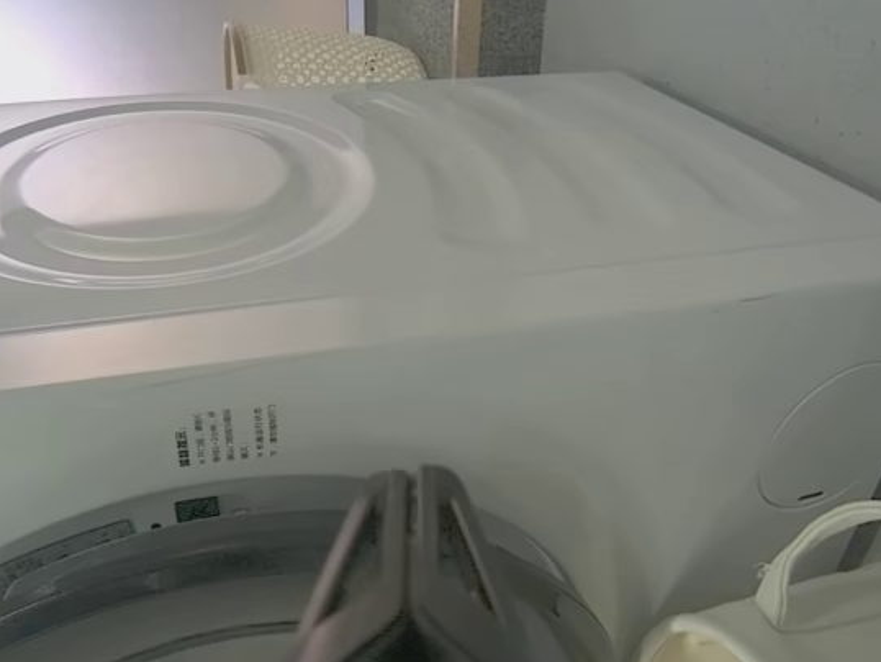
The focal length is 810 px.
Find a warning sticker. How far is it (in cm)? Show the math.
Location: (225, 433)
Opposite edges: (170, 441), (280, 431)
Size in the image = √((280 - 170)² + (441 - 431)²) = 110 px
Real size ≈ 4.4 cm
Distance from the camera = focal length × real size / size in the image = 810 × 4.4 / 110 = 32.4 cm
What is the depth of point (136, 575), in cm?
32.5
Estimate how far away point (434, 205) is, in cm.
45.4
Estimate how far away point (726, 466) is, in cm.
43.5
